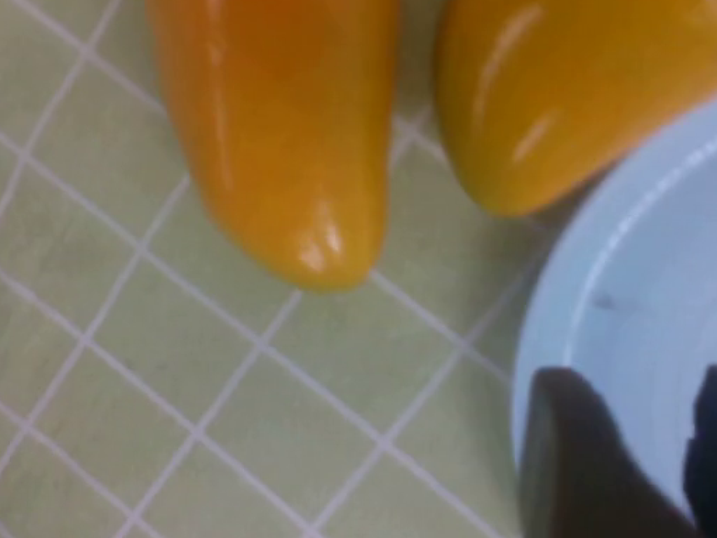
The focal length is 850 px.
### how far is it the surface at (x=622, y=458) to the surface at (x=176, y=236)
7.7 inches

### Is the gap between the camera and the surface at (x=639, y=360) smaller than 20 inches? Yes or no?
yes

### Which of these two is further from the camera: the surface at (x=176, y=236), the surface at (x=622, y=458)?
the surface at (x=176, y=236)

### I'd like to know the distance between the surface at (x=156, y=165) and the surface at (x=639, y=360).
6.0 inches

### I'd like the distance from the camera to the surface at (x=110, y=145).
10.5 inches

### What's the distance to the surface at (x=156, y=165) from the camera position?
10.4 inches

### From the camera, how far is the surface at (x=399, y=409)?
10.1 inches

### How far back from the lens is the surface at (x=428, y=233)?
9.7 inches

